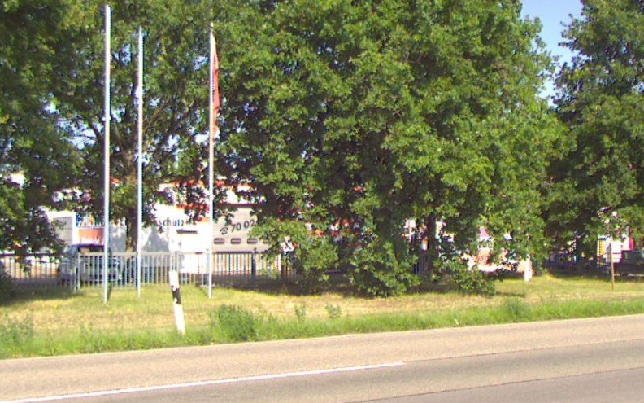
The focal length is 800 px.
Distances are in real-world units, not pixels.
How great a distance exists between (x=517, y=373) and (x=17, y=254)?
14776mm

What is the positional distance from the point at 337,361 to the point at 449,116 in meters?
13.0

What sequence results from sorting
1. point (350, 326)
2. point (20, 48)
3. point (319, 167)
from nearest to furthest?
1. point (350, 326)
2. point (20, 48)
3. point (319, 167)

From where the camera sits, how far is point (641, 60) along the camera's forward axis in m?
29.5

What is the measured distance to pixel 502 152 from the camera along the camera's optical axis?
857 inches

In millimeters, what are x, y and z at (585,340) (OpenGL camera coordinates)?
(3473, -1771, -10790)

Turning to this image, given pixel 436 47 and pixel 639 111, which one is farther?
pixel 639 111

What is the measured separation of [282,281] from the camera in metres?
25.6

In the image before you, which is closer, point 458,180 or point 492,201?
point 458,180

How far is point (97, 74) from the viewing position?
23.5 meters

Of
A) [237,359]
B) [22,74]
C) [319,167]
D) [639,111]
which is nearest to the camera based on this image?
[237,359]

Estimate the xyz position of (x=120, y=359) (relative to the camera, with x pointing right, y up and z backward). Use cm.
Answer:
(-234, -176, -915)

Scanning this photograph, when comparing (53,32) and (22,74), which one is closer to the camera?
(22,74)

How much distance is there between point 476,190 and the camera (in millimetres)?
21608

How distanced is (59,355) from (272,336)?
3.05m

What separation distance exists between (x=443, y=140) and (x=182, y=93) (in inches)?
380

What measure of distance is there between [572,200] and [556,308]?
16655 mm

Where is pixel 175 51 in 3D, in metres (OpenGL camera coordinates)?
(-4.02, 3.92, -21.72)

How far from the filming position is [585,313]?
1529 centimetres

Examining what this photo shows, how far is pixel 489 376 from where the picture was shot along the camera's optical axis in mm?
8013

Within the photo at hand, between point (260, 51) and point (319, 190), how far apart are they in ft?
13.7

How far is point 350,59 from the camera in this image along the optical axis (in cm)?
2452

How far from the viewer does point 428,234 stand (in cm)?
2792
